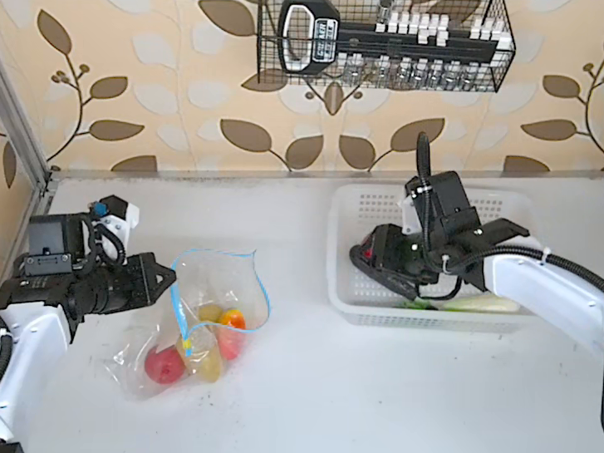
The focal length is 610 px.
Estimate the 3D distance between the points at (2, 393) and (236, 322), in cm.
47.4
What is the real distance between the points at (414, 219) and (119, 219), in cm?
37.3
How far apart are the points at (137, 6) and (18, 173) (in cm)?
43.8
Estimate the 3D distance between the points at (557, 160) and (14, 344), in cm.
107.3
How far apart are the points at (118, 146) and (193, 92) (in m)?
0.208
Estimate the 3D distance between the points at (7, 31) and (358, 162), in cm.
67.5
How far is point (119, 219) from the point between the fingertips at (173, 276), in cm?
12.2
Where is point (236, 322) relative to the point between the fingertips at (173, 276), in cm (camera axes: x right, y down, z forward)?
8.1, 7.7, 8.3
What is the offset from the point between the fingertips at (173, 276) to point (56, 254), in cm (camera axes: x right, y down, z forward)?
-9.0, -3.6, -19.1
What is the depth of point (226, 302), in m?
0.989
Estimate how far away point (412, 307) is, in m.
0.945
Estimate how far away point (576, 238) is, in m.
1.170
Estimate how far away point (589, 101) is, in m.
1.126
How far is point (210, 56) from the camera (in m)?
1.040
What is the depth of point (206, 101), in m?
1.130
